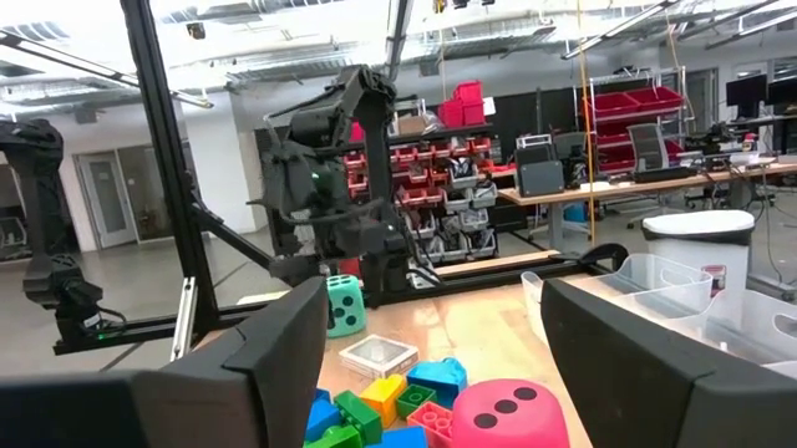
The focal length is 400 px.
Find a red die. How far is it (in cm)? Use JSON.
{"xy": [507, 410], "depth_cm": 28.7}
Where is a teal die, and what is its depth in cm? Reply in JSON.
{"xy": [346, 306], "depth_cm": 64.0}
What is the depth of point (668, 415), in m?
0.063
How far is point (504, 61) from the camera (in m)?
4.989
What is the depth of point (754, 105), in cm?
416.1
